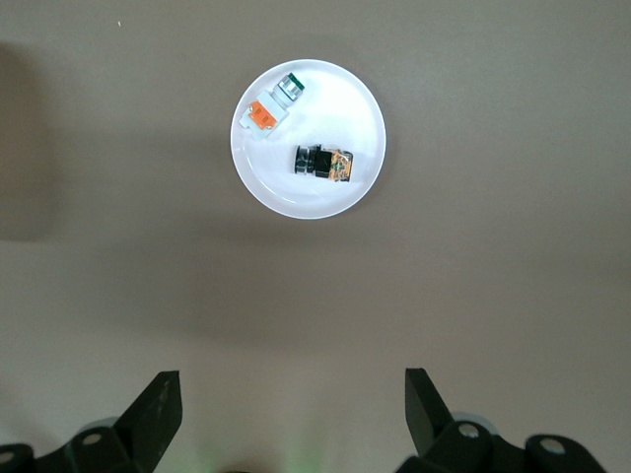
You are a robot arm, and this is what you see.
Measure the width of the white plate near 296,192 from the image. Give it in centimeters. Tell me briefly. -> Measured across, the white plate near 296,192 comes to 18.5 cm.
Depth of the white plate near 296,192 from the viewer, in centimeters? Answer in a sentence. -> The white plate near 296,192 has a depth from the camera of 48.1 cm.
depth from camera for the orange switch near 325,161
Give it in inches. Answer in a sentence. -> The z-distance from the camera to the orange switch near 325,161 is 17.6 in.
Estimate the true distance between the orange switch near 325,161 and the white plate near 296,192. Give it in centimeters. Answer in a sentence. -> Measured point to point, the orange switch near 325,161 and the white plate near 296,192 are 6.0 cm apart.
